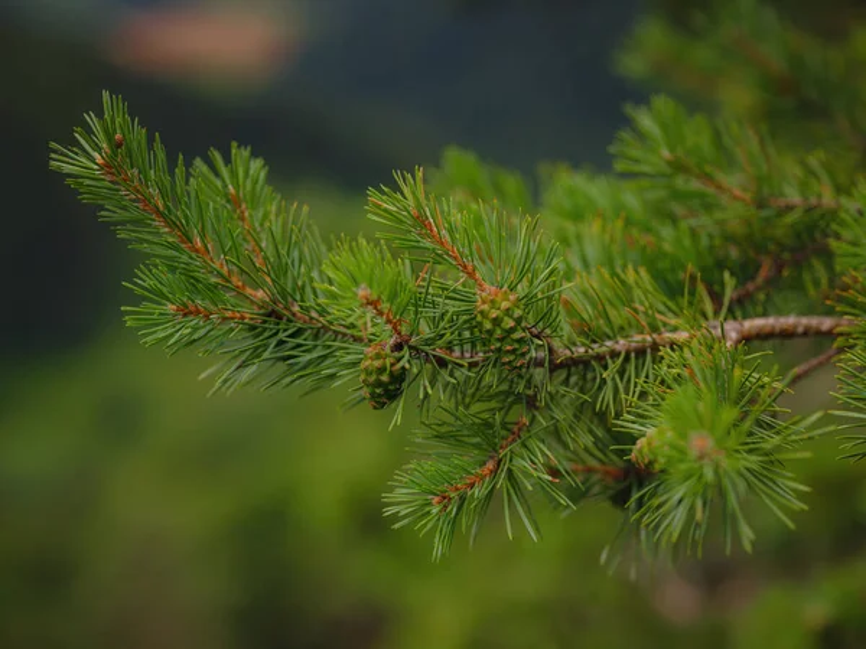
How long is the green pine cone at (x=503, y=326), as best you can tell? A rough figure will do.
3 centimeters
